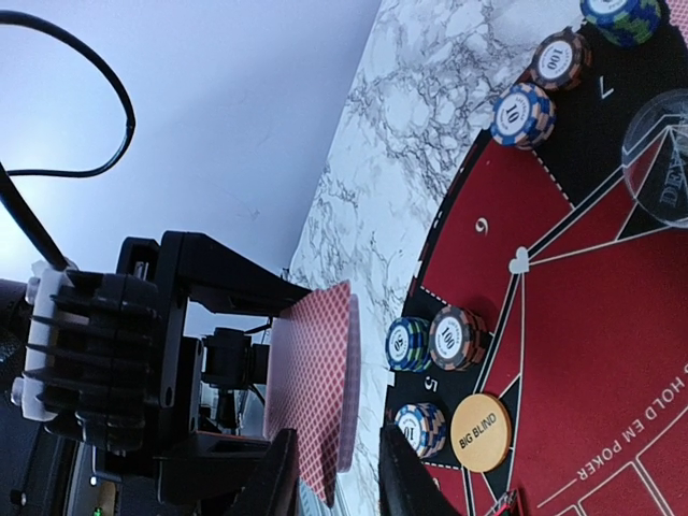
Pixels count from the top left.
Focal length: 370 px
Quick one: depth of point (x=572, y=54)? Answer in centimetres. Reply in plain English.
About 15.7 centimetres from the camera.
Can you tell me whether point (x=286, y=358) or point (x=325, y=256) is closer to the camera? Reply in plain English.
That would be point (x=286, y=358).
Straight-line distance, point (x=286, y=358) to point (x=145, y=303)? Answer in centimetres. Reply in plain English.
It's about 9.6 centimetres.
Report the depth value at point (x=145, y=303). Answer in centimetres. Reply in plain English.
It's roughly 6.3 centimetres from the lens.
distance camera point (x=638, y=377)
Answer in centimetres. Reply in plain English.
Point (x=638, y=377) sits about 11.5 centimetres away.
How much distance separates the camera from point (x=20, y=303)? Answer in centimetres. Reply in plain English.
Looks like 12.2 centimetres.
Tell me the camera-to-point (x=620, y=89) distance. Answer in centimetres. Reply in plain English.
Roughly 13.7 centimetres from the viewpoint.
